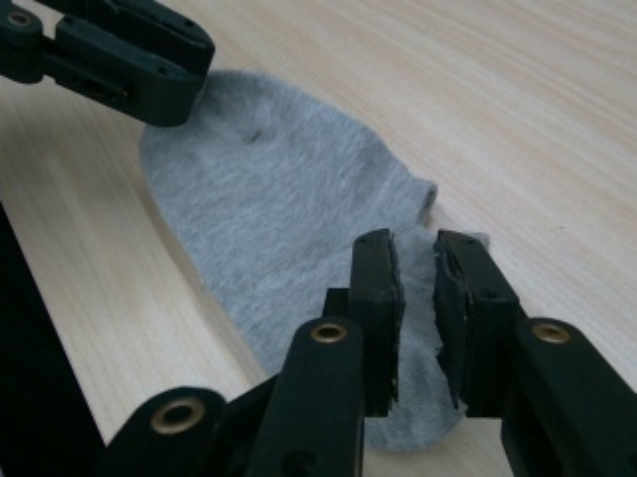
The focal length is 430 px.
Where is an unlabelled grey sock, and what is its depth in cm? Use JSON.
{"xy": [277, 179], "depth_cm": 17.0}
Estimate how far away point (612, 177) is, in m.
0.17
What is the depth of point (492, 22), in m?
0.22
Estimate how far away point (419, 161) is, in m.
0.18
